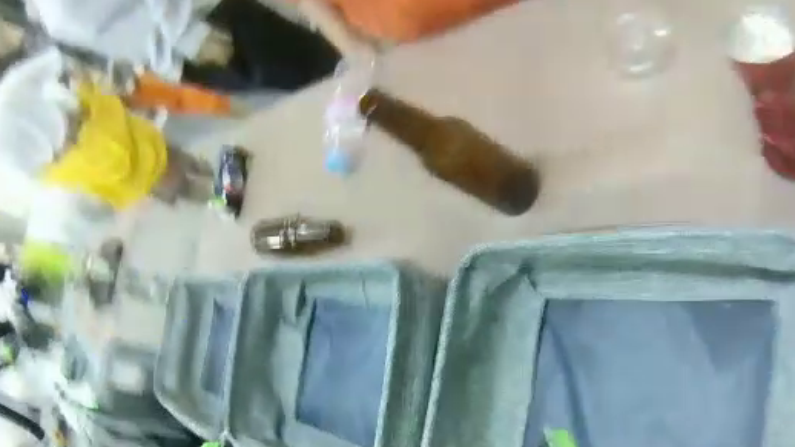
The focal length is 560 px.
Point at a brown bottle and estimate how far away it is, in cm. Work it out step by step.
Pixel: (455, 152)
Edges: (433, 174), (464, 121)
Span in the image = √((464 - 433)² + (174 - 121)²) = 61 px
Actual span ≈ 5.0 cm
Distance from the camera = focal length · actual span / span in the image = 560 · 5.0 / 61 = 45.9 cm
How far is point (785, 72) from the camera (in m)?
0.236
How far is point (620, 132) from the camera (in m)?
0.437
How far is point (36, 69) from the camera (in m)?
1.996
